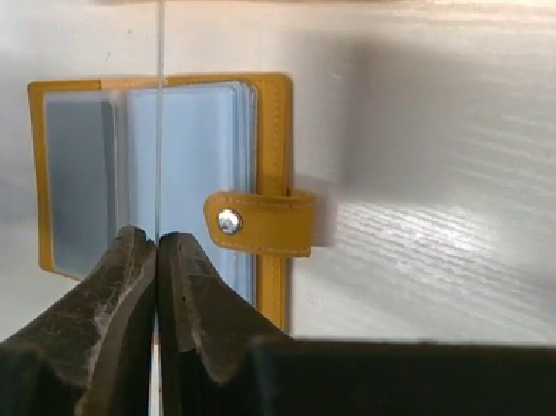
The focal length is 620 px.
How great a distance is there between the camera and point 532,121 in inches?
7.33

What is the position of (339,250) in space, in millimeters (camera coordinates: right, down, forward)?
(20, 15, 227)

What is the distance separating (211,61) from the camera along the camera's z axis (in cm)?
24.5

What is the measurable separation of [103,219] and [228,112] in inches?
3.78

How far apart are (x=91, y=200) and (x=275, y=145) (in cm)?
11.5

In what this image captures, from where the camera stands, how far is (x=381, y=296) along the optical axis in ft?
0.72

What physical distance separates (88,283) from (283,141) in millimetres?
138

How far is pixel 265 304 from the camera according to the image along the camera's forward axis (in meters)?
0.24

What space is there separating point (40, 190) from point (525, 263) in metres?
0.24

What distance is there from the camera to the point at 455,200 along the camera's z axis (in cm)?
20.2

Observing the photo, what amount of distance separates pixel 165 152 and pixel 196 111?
25mm

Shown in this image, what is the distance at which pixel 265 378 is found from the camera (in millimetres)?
37

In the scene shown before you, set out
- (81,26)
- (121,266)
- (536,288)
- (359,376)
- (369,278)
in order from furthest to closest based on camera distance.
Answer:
(81,26) → (369,278) → (536,288) → (121,266) → (359,376)

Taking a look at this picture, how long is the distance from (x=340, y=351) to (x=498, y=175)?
0.559 feet

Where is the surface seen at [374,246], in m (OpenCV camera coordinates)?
(0.032, 0.013, 0.220)

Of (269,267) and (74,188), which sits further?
(74,188)

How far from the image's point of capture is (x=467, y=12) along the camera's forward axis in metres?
0.19

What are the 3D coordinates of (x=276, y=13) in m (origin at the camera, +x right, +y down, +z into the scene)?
(-0.001, -0.072, 0.226)

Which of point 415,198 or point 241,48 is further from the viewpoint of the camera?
point 241,48

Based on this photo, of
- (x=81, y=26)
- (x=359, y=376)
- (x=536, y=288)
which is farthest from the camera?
(x=81, y=26)

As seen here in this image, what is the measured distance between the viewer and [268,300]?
9.54 inches

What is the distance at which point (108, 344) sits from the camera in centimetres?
7.9

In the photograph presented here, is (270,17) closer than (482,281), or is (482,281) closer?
(482,281)
